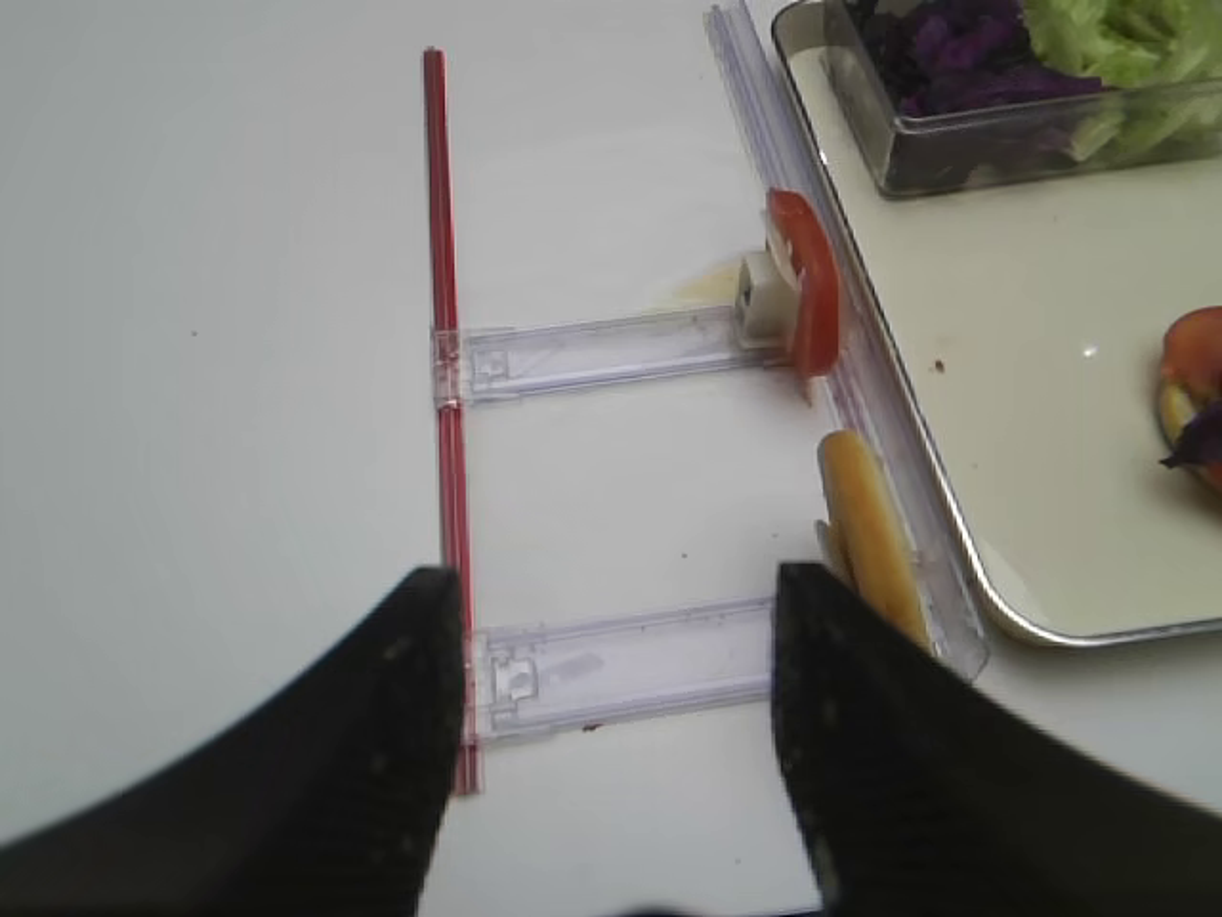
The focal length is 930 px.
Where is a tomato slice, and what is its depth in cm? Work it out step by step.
Position in the image: (816, 333)
Endpoints: (796, 194), (823, 373)
Size in pixels = sqrt((823 - 796)**2 + (373 - 194)**2) = 181 px
Real size ~ 7.5 cm
Depth = focal length * real size / size in pixels = 930 * 7.5 / 181 = 38.5 cm
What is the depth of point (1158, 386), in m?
0.391
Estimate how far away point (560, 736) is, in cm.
32.3
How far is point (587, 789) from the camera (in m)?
0.313
